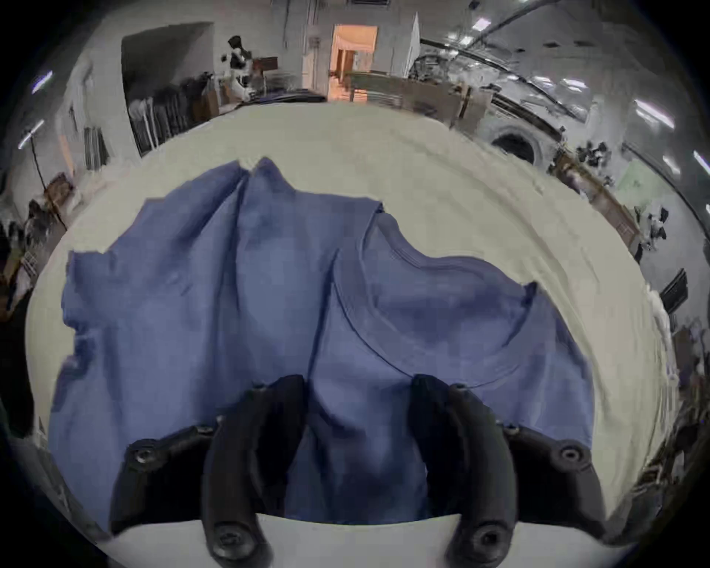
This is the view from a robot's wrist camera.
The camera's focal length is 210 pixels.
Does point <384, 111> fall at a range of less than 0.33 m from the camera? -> No.
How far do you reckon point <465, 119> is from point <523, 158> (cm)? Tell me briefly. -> The distance from point <465, 119> to point <523, 158> is 46.9 cm.
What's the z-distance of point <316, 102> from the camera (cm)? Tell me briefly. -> Relative to the camera, point <316, 102> sits at a depth of 52.3 cm.
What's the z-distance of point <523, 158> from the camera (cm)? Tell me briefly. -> In camera coordinates, point <523, 158> has a depth of 95.0 cm.
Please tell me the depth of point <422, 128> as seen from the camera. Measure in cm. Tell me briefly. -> In camera coordinates, point <422, 128> has a depth of 43.7 cm.
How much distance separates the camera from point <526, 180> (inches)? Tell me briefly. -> Point <526, 180> sits 14.7 in from the camera.
